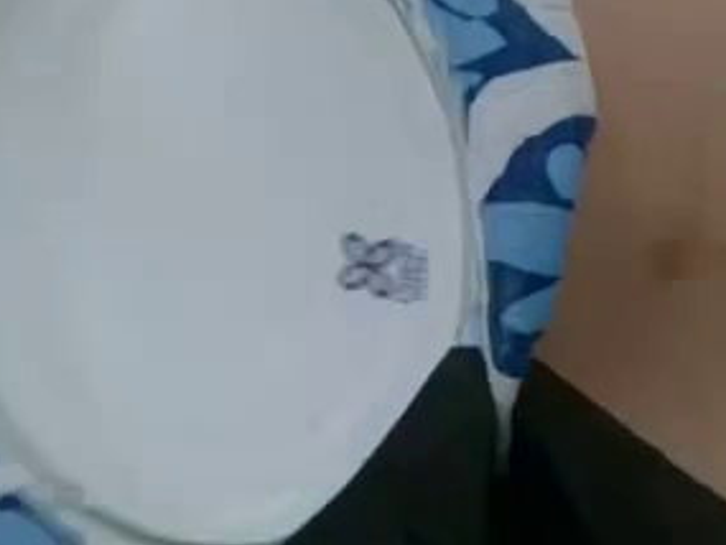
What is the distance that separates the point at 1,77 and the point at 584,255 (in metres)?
0.124

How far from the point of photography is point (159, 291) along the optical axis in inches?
6.60

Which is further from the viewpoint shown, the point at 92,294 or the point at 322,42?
the point at 92,294

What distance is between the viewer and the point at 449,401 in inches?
3.38

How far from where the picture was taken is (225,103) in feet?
0.502

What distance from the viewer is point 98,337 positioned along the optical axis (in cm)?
17.6

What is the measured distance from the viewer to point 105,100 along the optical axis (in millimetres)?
165

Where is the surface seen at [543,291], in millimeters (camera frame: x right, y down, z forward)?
(21, 2, 96)

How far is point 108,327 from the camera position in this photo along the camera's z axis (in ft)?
0.572

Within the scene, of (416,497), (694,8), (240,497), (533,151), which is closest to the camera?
(416,497)

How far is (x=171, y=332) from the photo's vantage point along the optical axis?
0.550 feet

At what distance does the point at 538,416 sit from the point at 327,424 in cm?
7.7

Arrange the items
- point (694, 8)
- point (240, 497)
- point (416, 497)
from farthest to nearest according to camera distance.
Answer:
point (240, 497)
point (694, 8)
point (416, 497)

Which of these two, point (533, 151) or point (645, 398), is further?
point (645, 398)

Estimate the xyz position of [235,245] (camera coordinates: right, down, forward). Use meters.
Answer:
(-0.024, -0.005, 0.158)

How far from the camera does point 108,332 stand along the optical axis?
6.87 inches

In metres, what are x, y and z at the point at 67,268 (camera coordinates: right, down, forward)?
(-0.061, -0.001, 0.177)

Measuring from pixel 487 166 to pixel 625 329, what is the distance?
0.054m

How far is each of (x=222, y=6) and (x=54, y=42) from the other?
41 millimetres

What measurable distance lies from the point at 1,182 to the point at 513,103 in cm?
12.4

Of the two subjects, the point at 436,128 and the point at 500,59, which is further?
the point at 436,128

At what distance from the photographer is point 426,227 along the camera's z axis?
0.457 ft

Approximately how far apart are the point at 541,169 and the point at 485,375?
0.083 ft
